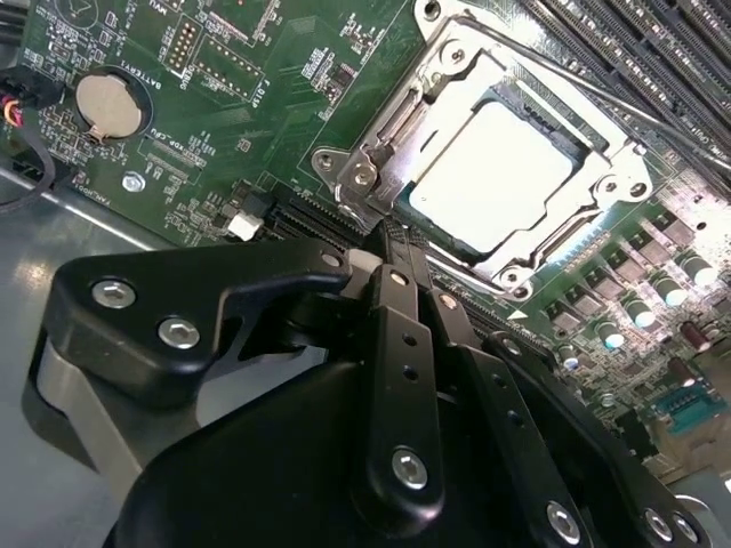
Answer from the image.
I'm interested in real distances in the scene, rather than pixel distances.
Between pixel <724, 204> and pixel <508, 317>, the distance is 9 cm.
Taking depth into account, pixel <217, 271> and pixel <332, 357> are 4 cm apart.
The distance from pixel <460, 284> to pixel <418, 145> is 6 cm.
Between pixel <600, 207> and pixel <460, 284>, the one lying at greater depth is pixel <460, 284>.
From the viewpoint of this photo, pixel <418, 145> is 14 cm away.
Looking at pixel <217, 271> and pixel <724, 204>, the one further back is pixel <724, 204>.
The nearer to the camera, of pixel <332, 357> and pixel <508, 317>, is pixel <332, 357>.
